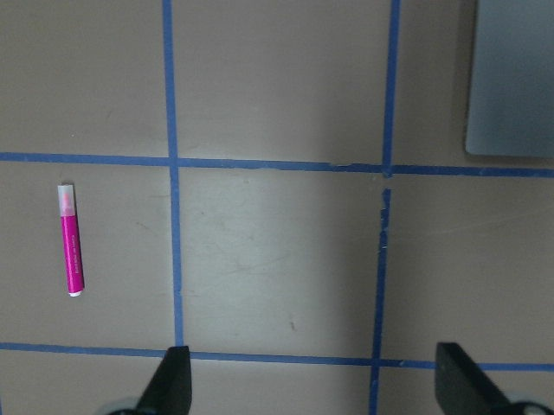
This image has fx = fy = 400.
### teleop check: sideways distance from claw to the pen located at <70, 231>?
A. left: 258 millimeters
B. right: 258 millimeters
A

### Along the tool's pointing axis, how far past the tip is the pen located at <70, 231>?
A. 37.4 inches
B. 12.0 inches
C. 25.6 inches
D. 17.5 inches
B

